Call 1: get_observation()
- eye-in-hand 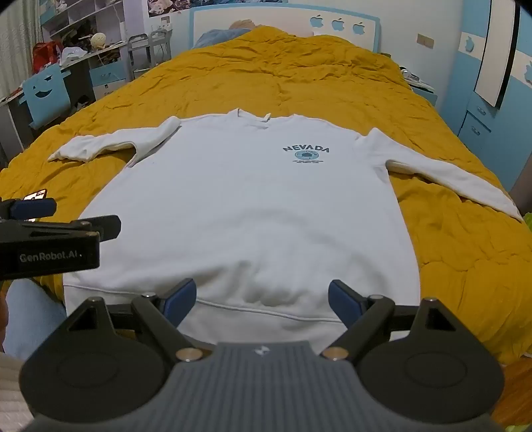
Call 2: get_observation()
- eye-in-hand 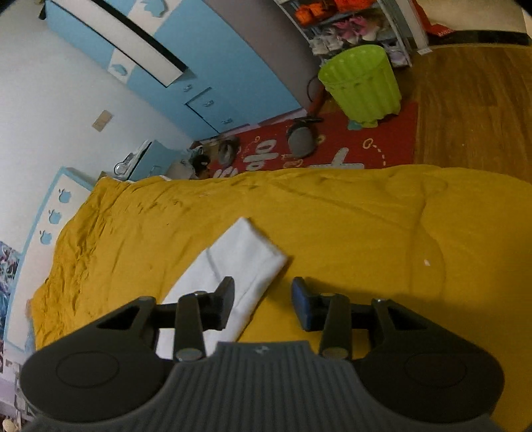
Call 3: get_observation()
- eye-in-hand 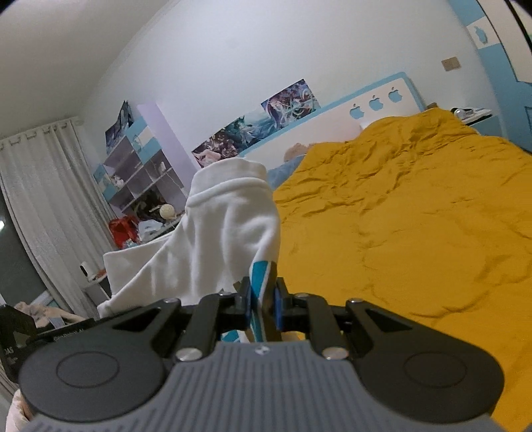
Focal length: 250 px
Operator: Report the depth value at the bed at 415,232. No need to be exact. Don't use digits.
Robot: Five hundred sixty-two millimetres.
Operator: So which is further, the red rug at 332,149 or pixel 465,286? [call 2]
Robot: The red rug at 332,149.
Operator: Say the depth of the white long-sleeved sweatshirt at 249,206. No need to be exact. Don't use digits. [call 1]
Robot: Three hundred fifty-three millimetres.
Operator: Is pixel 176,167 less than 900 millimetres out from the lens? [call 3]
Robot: No.
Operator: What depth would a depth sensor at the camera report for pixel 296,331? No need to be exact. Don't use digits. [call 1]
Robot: Two hundred thirty-two millimetres.
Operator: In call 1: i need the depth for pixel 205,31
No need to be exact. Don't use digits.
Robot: One thousand six hundred twelve millimetres.
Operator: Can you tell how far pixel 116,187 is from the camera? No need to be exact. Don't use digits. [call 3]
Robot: Two thousand five hundred thirty-three millimetres.
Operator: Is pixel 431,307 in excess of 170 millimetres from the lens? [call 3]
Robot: Yes.
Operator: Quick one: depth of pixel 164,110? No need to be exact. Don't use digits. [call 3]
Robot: Two thousand two hundred twenty-two millimetres.
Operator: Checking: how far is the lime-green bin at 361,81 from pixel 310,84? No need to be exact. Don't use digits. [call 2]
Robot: Five hundred fifty-one millimetres.
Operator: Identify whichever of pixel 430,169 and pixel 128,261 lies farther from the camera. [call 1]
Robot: Pixel 430,169.
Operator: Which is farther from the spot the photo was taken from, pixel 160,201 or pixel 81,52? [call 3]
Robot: Pixel 160,201.
